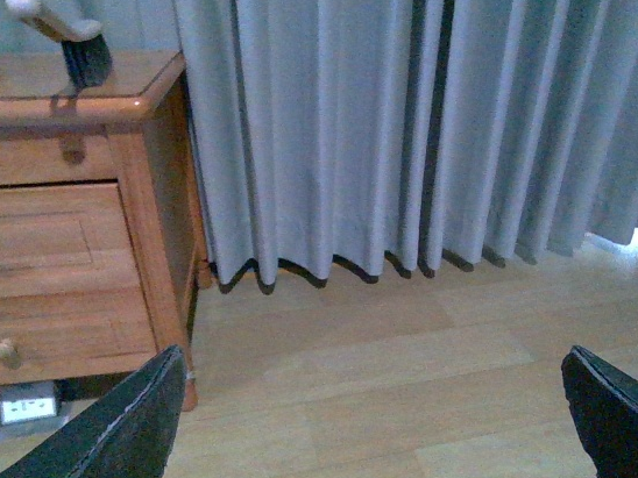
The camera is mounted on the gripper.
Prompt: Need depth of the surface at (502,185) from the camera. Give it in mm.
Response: 982 millimeters

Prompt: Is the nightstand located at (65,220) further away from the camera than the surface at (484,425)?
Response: no

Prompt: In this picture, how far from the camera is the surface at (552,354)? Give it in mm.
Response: 906 millimeters

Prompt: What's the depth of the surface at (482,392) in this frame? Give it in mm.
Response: 829 millimeters

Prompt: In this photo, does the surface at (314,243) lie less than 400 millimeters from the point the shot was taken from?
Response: no

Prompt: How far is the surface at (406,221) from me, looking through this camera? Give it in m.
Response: 0.972 meters

